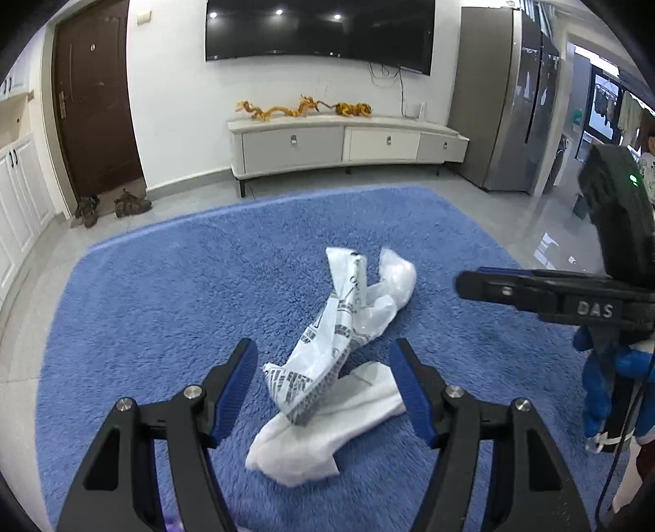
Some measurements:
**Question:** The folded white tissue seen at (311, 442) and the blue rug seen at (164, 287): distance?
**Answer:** 20 cm.

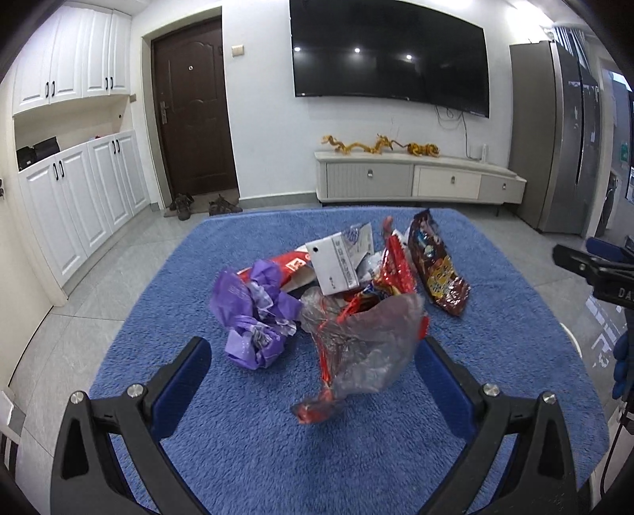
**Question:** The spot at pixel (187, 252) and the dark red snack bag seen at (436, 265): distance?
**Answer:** 42 cm.

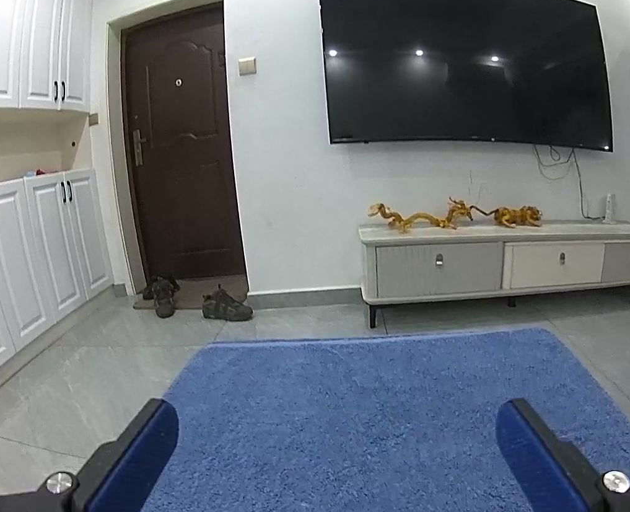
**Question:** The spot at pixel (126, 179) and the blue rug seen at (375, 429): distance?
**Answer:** 264 cm.

